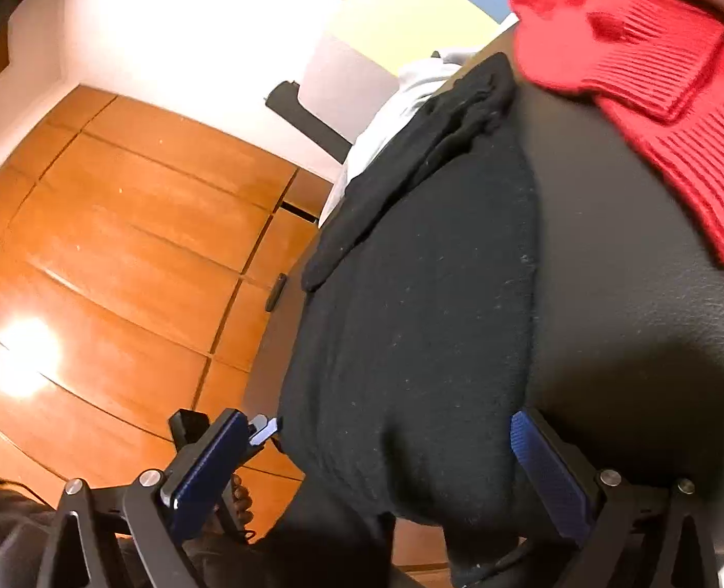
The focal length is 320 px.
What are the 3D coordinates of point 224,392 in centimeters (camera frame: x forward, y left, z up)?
(116.0, 56.3, -39.0)

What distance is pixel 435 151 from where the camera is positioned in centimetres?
25.5

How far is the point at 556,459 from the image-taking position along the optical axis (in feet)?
0.223

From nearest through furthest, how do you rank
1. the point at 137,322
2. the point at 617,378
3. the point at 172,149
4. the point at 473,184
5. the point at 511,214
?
the point at 617,378 → the point at 511,214 → the point at 473,184 → the point at 137,322 → the point at 172,149

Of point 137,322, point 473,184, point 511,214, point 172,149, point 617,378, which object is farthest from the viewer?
point 172,149

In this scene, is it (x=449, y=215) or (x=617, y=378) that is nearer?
(x=617, y=378)

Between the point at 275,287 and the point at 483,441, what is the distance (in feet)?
3.619

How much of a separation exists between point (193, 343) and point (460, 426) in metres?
1.279

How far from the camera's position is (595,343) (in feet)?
0.290

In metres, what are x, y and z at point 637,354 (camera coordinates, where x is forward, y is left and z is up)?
(0.071, -0.087, -0.018)

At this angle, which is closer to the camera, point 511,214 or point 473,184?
point 511,214

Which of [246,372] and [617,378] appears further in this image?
[246,372]

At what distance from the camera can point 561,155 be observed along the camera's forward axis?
13.4 centimetres

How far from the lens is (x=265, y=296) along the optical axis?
1.380 m

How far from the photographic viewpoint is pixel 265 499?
3.502ft

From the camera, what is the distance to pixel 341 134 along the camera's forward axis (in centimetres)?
121.7

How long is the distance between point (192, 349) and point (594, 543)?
4.426 feet

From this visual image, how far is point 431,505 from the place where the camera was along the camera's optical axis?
4.91 inches

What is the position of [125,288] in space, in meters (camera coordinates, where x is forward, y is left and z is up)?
(1.067, 1.004, 0.041)

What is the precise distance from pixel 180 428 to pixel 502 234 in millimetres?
467

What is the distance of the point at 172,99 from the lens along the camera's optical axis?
134.5 centimetres

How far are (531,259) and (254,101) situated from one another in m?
1.698

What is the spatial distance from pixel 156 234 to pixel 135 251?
12.9 cm
